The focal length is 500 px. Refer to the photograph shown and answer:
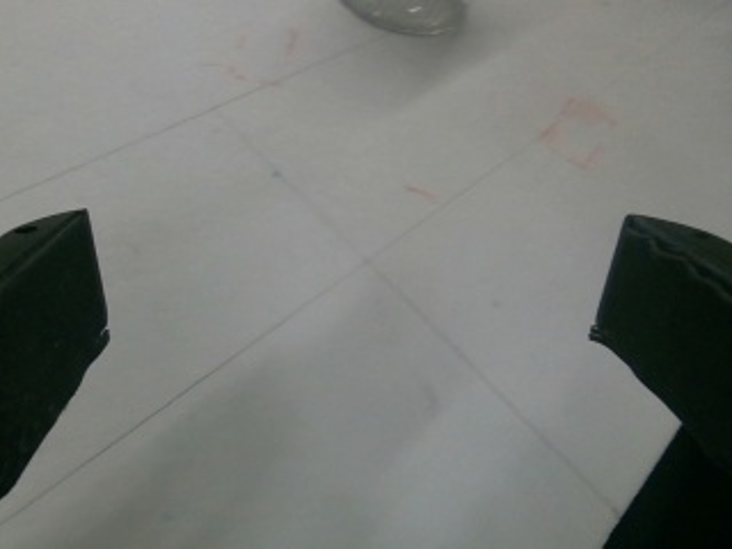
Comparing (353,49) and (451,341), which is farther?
(353,49)

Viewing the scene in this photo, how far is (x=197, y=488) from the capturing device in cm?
12.5

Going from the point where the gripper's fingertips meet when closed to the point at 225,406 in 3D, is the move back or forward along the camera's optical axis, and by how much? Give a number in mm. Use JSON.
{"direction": "forward", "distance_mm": 30}

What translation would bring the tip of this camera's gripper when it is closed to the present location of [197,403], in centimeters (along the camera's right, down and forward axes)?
(-4.2, 4.1, 2.8)

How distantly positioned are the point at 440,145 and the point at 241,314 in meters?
0.117

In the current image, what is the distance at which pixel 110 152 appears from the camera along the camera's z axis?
17.6cm

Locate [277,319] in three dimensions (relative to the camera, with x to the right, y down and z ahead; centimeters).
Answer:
(-2.8, 1.4, 15.6)

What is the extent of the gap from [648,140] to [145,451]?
256 millimetres

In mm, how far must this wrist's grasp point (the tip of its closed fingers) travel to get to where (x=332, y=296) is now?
59

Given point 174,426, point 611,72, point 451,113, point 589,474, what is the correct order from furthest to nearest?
point 611,72
point 451,113
point 589,474
point 174,426

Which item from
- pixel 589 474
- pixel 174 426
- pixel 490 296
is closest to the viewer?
pixel 174 426

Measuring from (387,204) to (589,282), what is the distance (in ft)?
0.266

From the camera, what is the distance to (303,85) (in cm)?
21.8

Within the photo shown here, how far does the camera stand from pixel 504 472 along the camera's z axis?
5.81 inches

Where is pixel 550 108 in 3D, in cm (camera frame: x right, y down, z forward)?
(8.8, -8.0, 24.8)

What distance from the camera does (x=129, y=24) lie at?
8.49 inches

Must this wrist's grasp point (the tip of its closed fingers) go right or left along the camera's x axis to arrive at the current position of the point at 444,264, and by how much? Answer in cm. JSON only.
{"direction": "right", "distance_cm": 3.3}

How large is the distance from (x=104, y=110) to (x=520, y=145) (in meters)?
0.176

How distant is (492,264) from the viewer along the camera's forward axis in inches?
7.44

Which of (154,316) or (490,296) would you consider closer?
(154,316)

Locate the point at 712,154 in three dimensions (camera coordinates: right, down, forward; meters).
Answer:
(0.168, -0.059, 0.257)

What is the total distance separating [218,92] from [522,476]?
182 mm

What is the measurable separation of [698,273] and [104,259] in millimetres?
153

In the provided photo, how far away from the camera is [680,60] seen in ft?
0.982

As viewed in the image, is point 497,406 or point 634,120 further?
point 634,120

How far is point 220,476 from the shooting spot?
128 mm

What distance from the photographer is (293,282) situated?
16.4 centimetres
